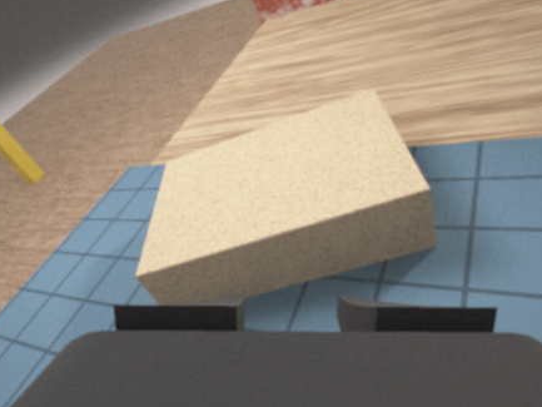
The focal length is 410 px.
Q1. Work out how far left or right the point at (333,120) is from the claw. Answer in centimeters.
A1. It comes to 4.5 centimeters right.

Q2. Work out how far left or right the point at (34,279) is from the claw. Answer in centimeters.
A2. It comes to 23.6 centimeters left.

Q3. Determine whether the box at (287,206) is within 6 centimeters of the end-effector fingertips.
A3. no

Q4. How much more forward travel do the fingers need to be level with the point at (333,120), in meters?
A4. 0.198 meters forward.

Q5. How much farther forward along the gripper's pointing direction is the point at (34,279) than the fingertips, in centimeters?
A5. Around 25.4 centimeters to go.

